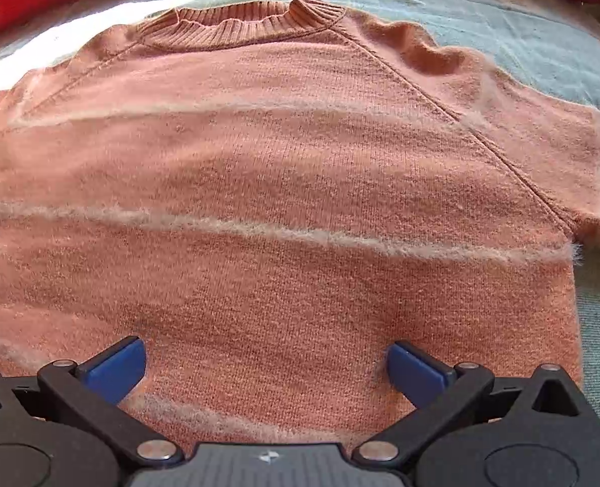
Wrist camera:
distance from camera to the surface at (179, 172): 20 centimeters
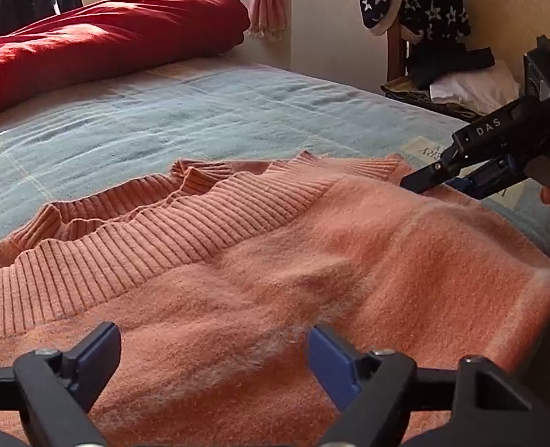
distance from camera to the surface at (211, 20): 91 centimeters
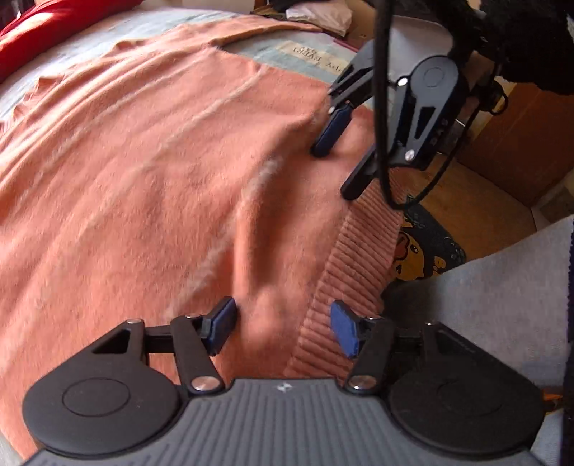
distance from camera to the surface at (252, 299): 16 centimeters
